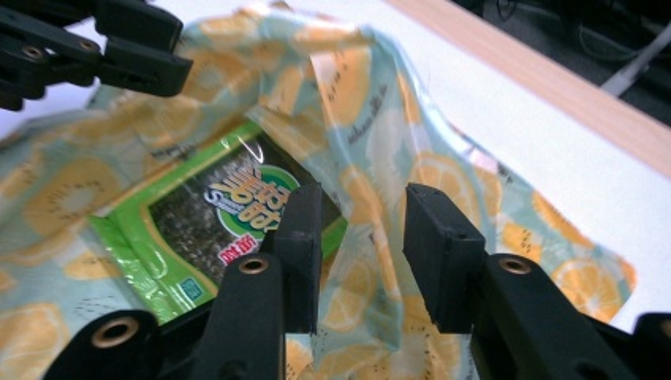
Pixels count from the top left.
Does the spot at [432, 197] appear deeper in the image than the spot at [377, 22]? no
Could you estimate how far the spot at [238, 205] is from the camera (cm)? 20.3 cm
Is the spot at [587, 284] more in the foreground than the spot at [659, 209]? yes
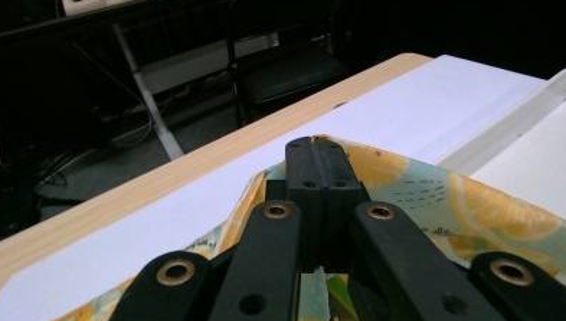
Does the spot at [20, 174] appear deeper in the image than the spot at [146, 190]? yes
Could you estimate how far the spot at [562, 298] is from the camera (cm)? 5.1 cm
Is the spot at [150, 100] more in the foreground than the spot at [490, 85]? no
